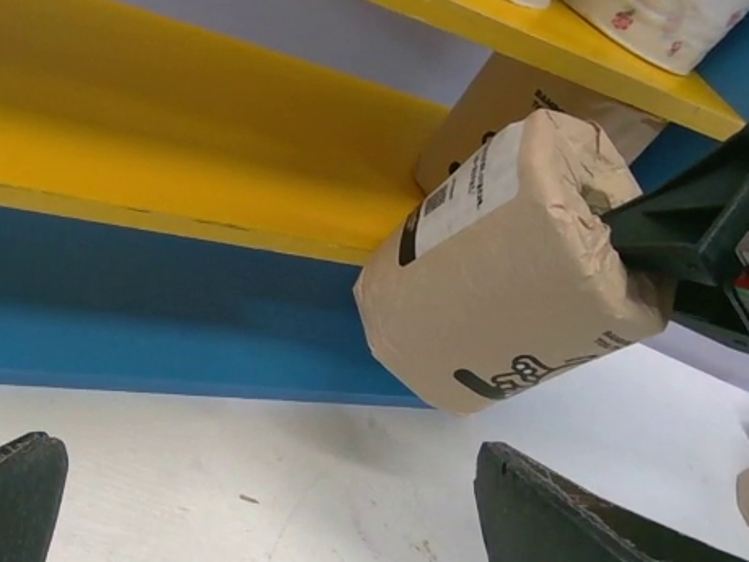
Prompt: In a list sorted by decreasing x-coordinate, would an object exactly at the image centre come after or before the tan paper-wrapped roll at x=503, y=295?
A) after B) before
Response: A

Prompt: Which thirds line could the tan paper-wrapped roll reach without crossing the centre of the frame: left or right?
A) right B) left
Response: A

